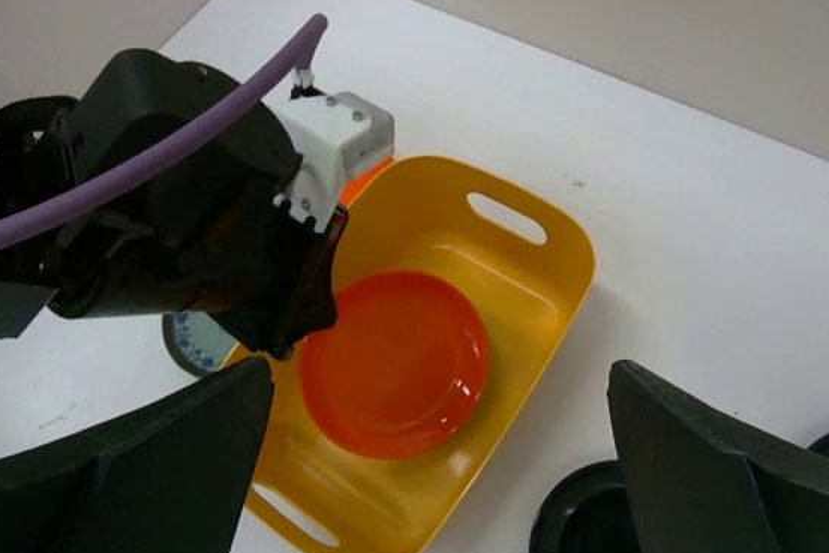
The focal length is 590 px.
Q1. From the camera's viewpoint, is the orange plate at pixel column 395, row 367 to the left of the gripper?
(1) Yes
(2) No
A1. 1

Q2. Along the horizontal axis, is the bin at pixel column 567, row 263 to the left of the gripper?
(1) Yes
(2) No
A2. 2

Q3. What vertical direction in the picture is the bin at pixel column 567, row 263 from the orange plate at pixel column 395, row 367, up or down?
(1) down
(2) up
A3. 2

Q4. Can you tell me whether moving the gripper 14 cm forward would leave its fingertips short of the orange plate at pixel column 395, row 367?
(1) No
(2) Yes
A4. 2

